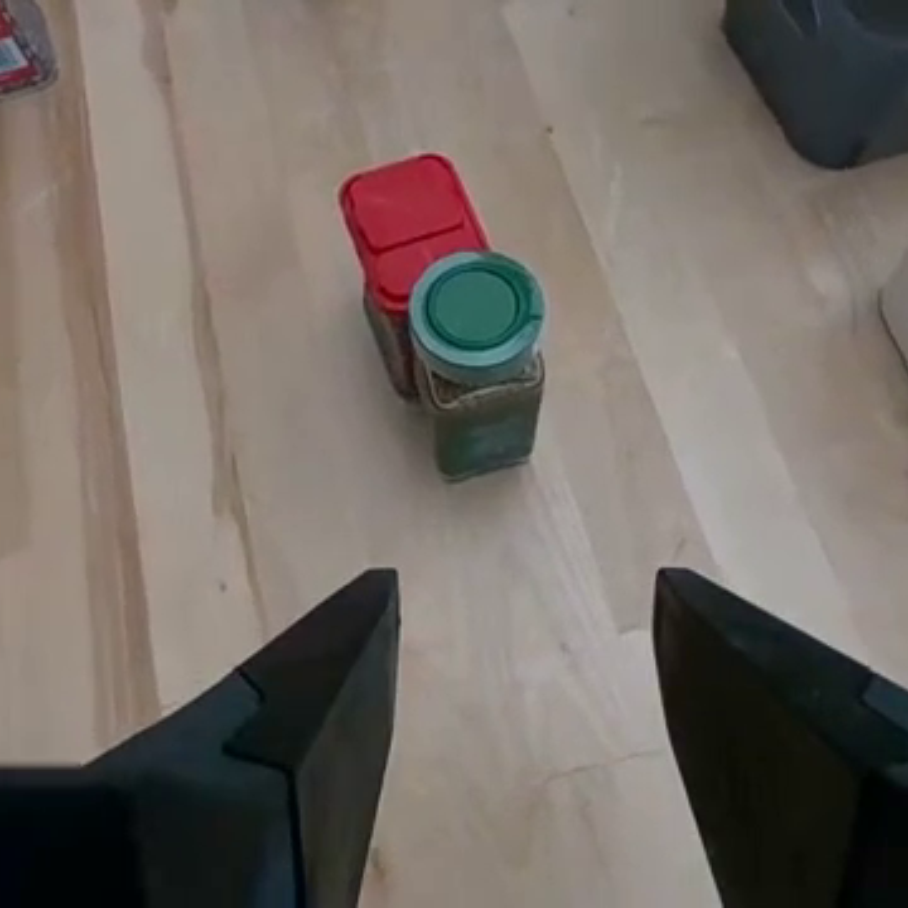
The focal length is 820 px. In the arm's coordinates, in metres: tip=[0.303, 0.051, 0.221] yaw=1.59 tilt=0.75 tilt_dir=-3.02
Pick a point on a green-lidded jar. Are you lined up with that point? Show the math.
Green-lidded jar: at (475, 341)
Where the gripper would land if it went straight down: (529, 722)
Gap right in the image: about -0.014 m
Gap up in the image: about 0.109 m
Image right, in the arm's axes = (cos(yaw), sin(yaw)) = (cos(1.59), sin(1.59)) = (-0.019, 1.000)
Image up, in the arm's axes = (-sin(yaw), cos(yaw)) = (-1.000, -0.019)
Move = gap right * image right + gap up * image up = -0.014 * (-0.019, 1.000) + 0.109 * (-1.000, -0.019) = (-0.109, -0.016) m
New position = tip + move = (0.303, 0.051) + (-0.109, -0.016) = (0.194, 0.035) m
Distance to move = sqrt((-0.109)^2 + (-0.016)^2) = 0.110 m
Lined up (within 0.02 m)? 0.110 >= 0.02, so no
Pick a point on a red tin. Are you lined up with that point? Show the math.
Red tin: at (404, 228)
Where the gripper would land if it went straight down: (529, 722)
Gap right in the image: about -0.042 m
Gap up in the image: about 0.173 m
Image right, in the arm's axes = (cos(yaw), sin(yaw)) = (cos(1.59), sin(1.59)) = (-0.019, 1.000)
Image up, in the arm's axes = (-sin(yaw), cos(yaw)) = (-1.000, -0.019)
Move = gap right * image right + gap up * image up = -0.042 * (-0.019, 1.000) + 0.173 * (-1.000, -0.019) = (-0.172, -0.045) m
New position = tip + move = (0.303, 0.051) + (-0.172, -0.045) = (0.131, 0.006) m
Distance to move = sqrt((-0.172)^2 + (-0.045)^2) = 0.178 m
Lined up (within 0.02 m)? 0.178 >= 0.02, so no
